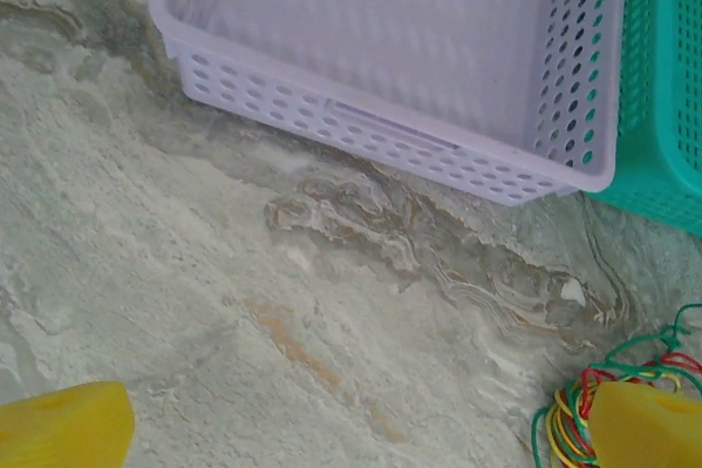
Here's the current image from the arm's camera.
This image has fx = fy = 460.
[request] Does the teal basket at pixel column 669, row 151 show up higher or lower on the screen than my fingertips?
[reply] Higher
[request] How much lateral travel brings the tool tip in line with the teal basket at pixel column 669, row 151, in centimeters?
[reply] Right 16.4 centimeters
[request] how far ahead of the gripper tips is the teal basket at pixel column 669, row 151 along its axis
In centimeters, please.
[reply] Approximately 17.0 centimeters
